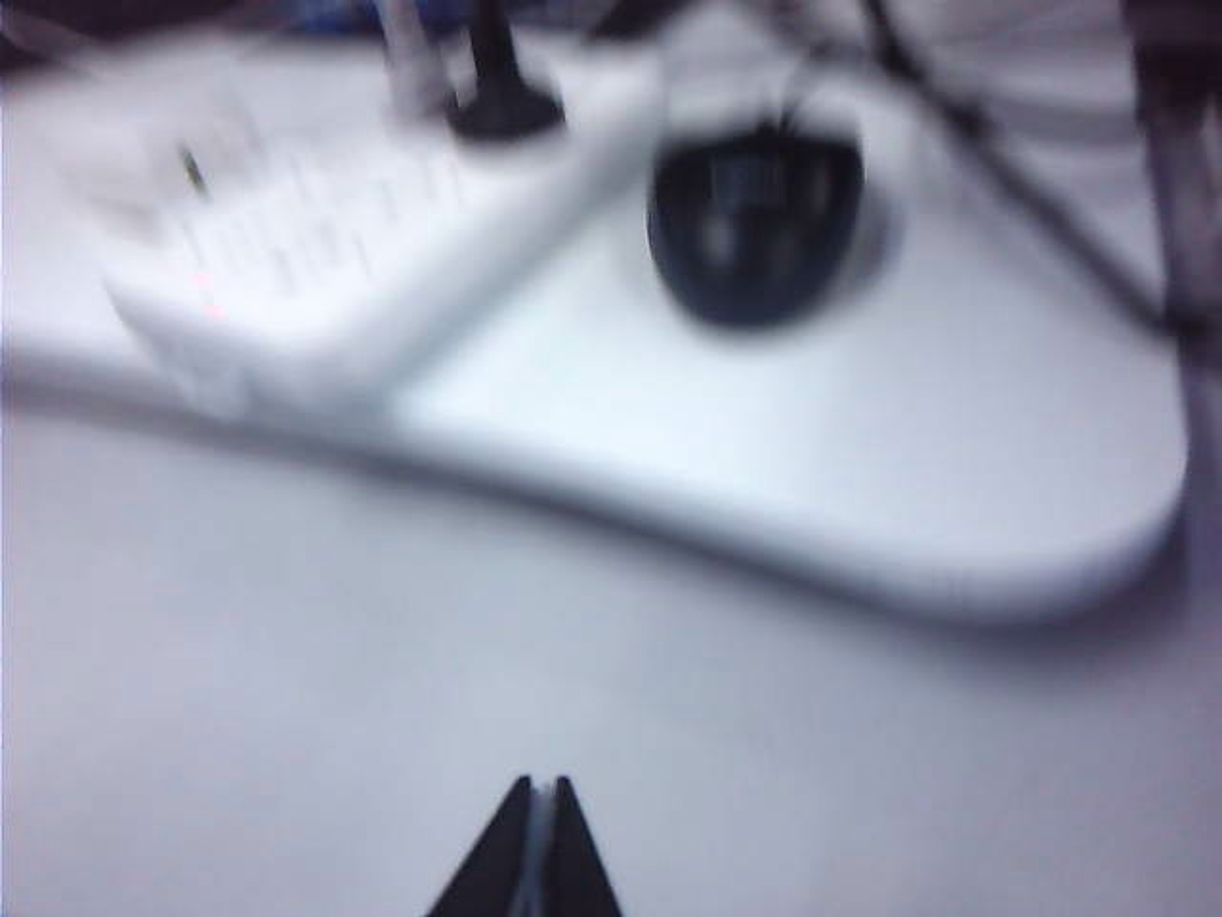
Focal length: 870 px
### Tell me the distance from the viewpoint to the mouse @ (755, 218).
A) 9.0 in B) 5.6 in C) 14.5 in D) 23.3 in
A

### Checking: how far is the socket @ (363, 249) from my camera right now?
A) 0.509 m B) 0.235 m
B

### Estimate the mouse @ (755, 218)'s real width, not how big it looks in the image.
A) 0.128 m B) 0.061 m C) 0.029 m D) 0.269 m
B

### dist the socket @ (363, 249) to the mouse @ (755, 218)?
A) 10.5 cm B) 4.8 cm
A

